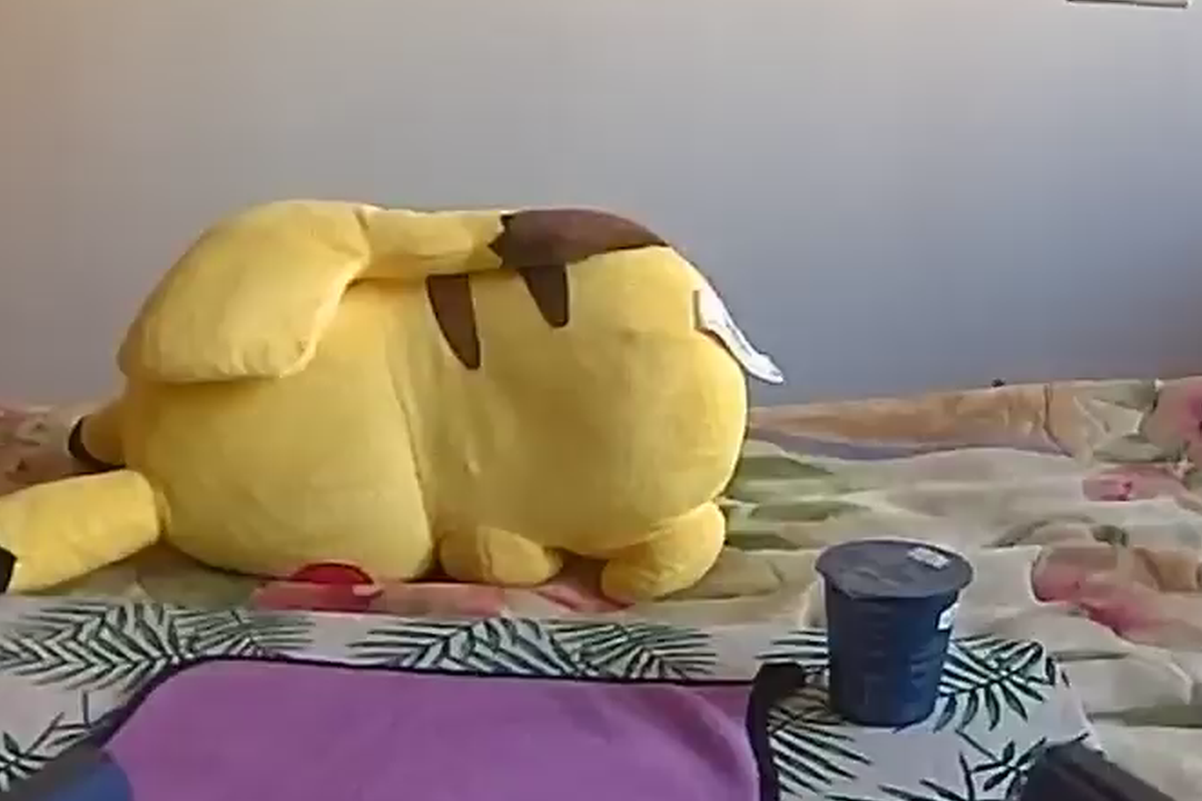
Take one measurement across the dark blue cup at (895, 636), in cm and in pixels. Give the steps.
Real size ≈ 8.3 cm
Opposite edges: (895, 540), (895, 727)
Size in pixels = 727 - 540 = 187 px
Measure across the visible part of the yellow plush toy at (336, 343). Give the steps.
Real size ≈ 21.5 cm
Opposite edges: (335, 561), (338, 203)
Size in pixels = √((338 - 335)² + (561 - 203)²) = 358 px
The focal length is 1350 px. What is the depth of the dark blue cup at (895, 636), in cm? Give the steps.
Depth = focal length × real size / size in pixels = 1350 × 8.3 / 187 = 59.9 cm
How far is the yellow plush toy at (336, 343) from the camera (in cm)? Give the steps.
Depth = focal length × real size / size in pixels = 1350 × 21.5 / 358 = 81.1 cm
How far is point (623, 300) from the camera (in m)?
0.773
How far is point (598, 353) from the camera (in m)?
0.761
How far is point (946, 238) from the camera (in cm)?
172.3
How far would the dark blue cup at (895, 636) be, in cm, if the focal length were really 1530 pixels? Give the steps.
Depth = focal length × real size / size in pixels = 1530 × 8.3 / 187 = 67.9 cm
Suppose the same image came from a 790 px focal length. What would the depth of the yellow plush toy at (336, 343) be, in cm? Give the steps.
Depth = focal length × real size / size in pixels = 790 × 21.5 / 358 = 47.4 cm
